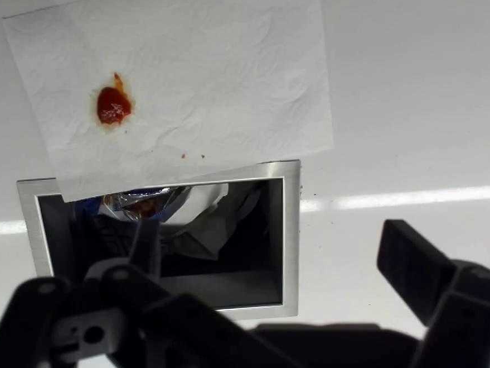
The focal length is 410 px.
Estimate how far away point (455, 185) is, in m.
0.421
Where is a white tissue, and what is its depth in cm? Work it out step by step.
Position in the image: (214, 51)
Endpoints: (34, 109), (324, 50)
Span in pixels = sqrt((324 - 34)**2 + (109 - 50)**2) = 296 px
True span ~ 27.8 cm
Depth = focal length * true span / span in pixels = 410 * 27.8 / 296 = 38.5 cm
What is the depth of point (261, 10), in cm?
36.3
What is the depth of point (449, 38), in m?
0.372
